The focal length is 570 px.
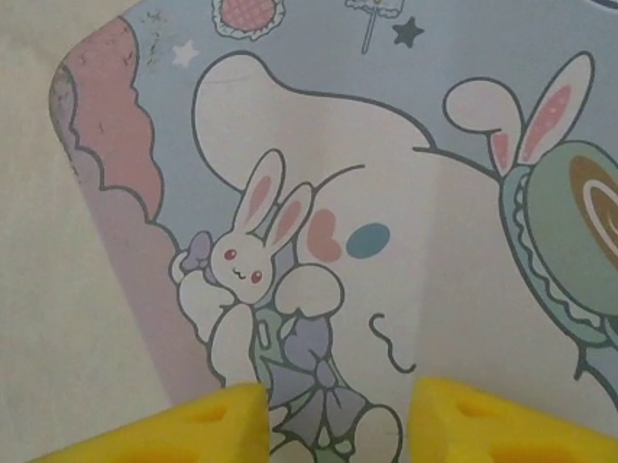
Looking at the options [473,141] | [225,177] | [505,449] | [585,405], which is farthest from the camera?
[225,177]

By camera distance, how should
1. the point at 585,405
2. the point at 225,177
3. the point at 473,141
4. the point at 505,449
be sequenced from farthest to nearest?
the point at 225,177
the point at 473,141
the point at 585,405
the point at 505,449

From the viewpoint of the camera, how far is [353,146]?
0.540 feet

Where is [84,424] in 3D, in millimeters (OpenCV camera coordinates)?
(-72, 62, 188)

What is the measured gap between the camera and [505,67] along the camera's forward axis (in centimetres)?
15.6

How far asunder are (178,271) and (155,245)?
1.3 centimetres

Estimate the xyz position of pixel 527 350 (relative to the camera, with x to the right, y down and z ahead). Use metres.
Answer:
(0.054, 0.029, 0.139)

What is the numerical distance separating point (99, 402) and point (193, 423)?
125mm

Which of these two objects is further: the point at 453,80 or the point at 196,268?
the point at 196,268

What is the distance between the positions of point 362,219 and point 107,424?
0.105m

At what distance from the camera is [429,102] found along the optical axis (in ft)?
0.527

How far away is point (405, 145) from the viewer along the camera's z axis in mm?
161

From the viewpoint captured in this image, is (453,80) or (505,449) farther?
(453,80)

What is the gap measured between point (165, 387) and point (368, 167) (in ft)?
0.306

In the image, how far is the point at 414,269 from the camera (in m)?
0.153

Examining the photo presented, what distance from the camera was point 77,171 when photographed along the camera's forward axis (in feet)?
0.673

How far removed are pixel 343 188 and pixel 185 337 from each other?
6.8 cm

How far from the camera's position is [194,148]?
0.187 meters

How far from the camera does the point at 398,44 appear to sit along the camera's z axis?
16.6 centimetres

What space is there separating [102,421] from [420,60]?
15.0 cm

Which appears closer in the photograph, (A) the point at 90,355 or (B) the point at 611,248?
(B) the point at 611,248

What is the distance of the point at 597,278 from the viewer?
0.468 ft

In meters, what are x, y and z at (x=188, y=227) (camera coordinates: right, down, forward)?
(-0.038, -0.001, 0.183)
